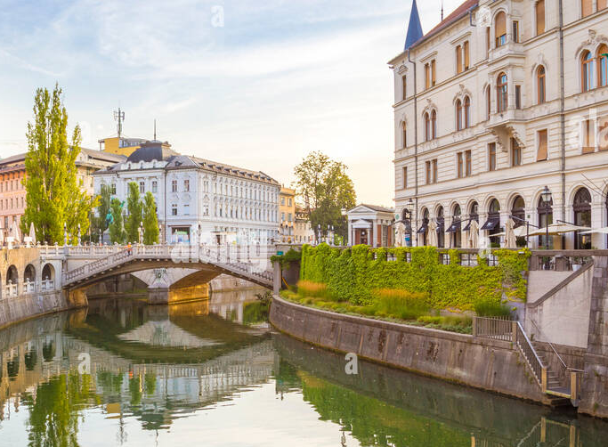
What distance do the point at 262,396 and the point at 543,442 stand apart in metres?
11.7

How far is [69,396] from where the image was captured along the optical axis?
29303 millimetres

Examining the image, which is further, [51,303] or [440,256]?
[51,303]

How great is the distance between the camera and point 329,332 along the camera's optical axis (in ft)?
134

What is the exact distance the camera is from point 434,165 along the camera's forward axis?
170 feet

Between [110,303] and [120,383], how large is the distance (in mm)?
39560

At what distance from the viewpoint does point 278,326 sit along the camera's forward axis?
51.2 meters

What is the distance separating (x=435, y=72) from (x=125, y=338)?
87.7 feet

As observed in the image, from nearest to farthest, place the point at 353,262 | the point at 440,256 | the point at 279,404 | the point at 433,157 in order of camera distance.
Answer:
the point at 279,404
the point at 440,256
the point at 353,262
the point at 433,157

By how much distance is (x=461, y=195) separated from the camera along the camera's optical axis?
48.0 metres

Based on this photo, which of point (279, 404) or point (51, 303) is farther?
point (51, 303)

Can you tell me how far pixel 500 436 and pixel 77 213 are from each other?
50981 mm

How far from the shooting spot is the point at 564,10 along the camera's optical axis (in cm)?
3999

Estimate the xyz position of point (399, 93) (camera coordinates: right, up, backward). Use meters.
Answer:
(6.77, 9.38, -57.85)

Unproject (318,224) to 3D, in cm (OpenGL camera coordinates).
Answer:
(129, -22, -7671)

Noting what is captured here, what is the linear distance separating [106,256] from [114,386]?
32.3 metres

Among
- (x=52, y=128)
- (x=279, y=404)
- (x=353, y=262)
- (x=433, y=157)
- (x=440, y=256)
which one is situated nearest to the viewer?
(x=279, y=404)

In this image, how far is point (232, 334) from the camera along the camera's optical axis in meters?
51.1

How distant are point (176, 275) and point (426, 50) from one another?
3415cm

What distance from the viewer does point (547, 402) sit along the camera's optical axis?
999 inches

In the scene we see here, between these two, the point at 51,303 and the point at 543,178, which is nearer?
the point at 543,178

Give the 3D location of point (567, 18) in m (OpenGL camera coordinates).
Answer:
(12.60, 9.82, -39.73)

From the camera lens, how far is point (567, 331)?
2644 cm
